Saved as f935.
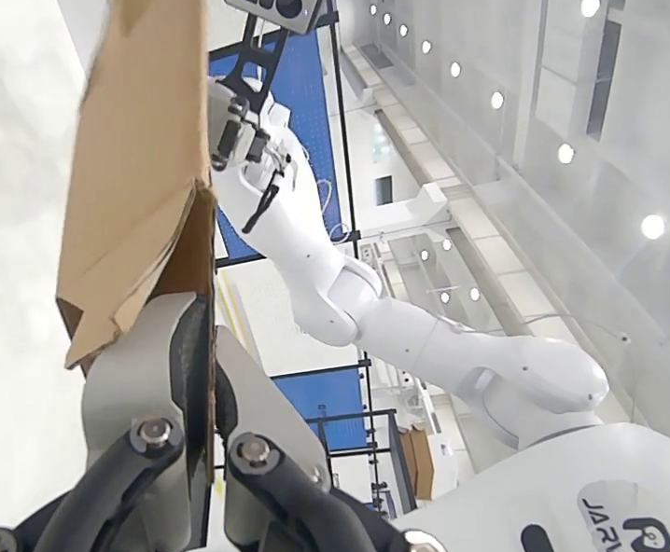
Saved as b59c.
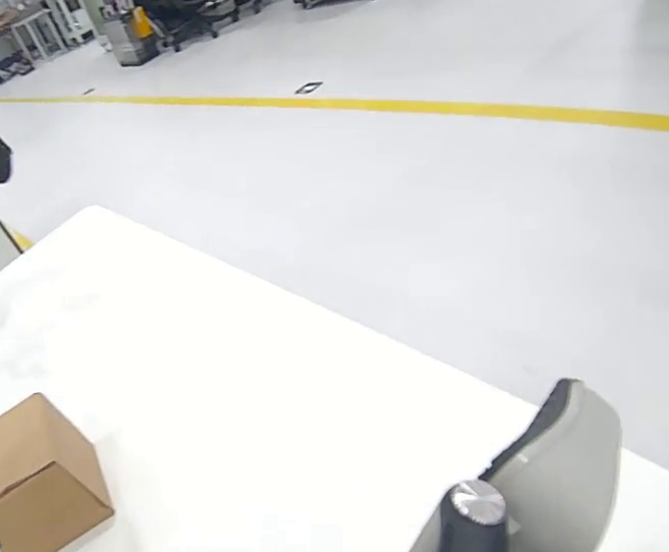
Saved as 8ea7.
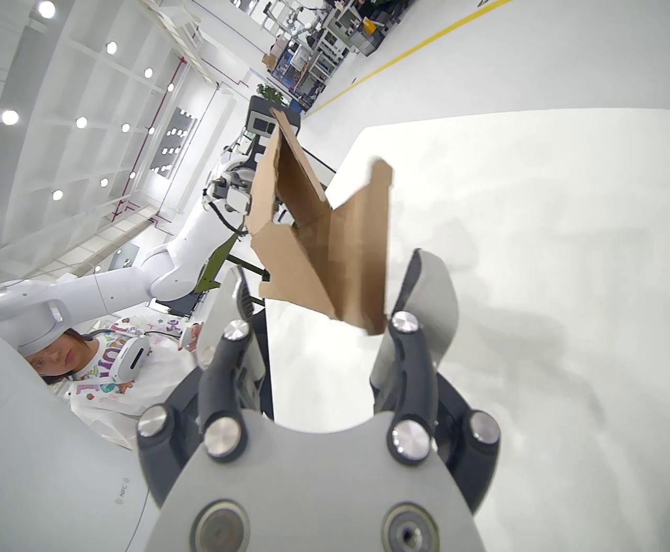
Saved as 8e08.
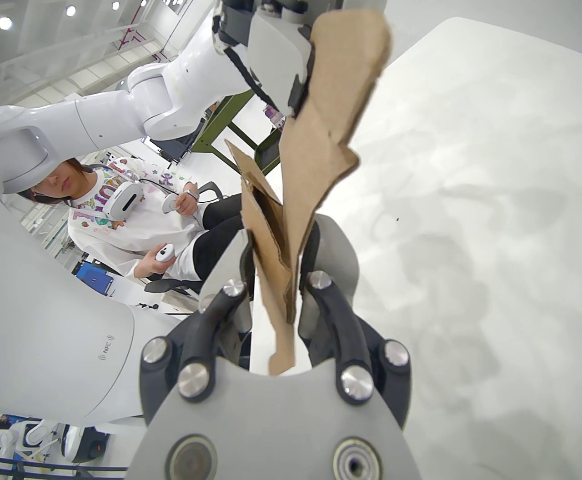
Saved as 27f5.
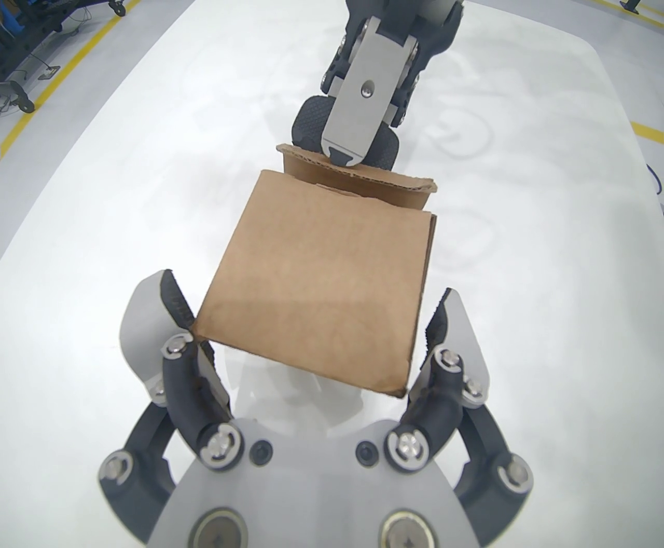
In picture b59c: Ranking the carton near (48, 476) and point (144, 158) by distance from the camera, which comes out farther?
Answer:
That would be point (144, 158).
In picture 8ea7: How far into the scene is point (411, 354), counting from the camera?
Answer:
It's roughly 0.07 m from the lens.
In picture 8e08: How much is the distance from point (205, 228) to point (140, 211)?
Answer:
They're about 0.25 m apart.
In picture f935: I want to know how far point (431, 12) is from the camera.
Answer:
Roughly 6.63 m.
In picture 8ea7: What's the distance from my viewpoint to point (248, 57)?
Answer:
Approximately 4.17 m.
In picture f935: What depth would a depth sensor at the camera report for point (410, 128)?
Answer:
Depth: 7.03 m.
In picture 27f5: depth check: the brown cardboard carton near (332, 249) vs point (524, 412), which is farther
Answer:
Looks like point (524, 412).
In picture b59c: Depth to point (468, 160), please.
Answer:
It's about 1.73 m away.
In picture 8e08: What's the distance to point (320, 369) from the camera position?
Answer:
Roughly 0.06 m from the viewpoint.
